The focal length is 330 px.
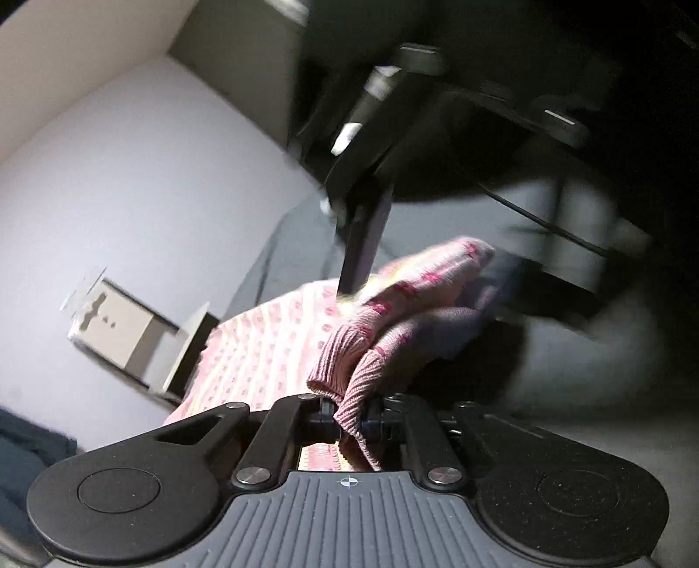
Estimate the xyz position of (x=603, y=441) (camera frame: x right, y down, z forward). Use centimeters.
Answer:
(12.0, 6.6, 10.9)

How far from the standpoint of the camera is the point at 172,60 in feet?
6.050

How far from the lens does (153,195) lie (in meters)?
1.634

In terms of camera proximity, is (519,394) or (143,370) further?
(143,370)

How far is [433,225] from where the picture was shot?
0.331 meters

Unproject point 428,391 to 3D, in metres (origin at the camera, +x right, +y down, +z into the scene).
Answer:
(0.052, 0.058, 0.205)

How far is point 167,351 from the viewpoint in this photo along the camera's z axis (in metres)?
1.479

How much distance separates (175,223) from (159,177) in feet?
1.111

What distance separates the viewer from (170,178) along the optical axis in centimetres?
172.8

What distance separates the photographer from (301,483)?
60 mm

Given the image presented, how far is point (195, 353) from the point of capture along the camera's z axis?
46.23 inches

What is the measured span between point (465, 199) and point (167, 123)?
2.293 m

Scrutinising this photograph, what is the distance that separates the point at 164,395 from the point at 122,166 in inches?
55.87

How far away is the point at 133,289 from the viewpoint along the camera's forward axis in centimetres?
146.3

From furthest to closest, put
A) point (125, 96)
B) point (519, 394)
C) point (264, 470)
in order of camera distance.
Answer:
point (125, 96) → point (519, 394) → point (264, 470)

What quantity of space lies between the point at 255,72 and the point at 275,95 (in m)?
0.260

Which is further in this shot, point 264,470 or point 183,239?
point 183,239
